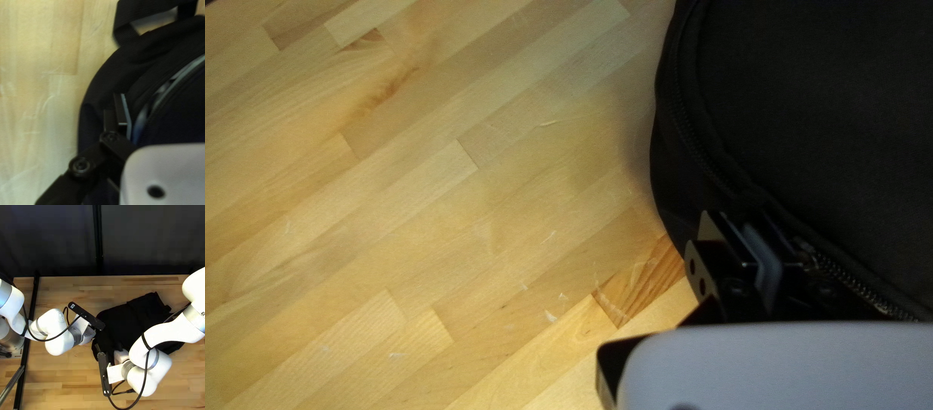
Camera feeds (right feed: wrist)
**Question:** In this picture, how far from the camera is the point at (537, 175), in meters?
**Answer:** around 0.272 m

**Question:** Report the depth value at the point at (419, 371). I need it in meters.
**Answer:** around 0.247 m

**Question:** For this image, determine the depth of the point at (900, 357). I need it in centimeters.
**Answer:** around 7.3 cm

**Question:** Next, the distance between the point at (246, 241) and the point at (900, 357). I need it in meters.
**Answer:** around 0.341 m

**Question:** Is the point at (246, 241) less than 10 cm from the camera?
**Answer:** no

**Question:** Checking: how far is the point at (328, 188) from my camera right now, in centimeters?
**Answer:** around 27.5 cm

